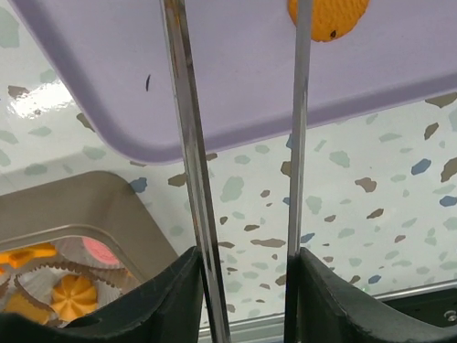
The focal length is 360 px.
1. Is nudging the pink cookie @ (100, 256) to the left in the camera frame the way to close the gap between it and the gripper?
no
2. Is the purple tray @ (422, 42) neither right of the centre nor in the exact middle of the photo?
no
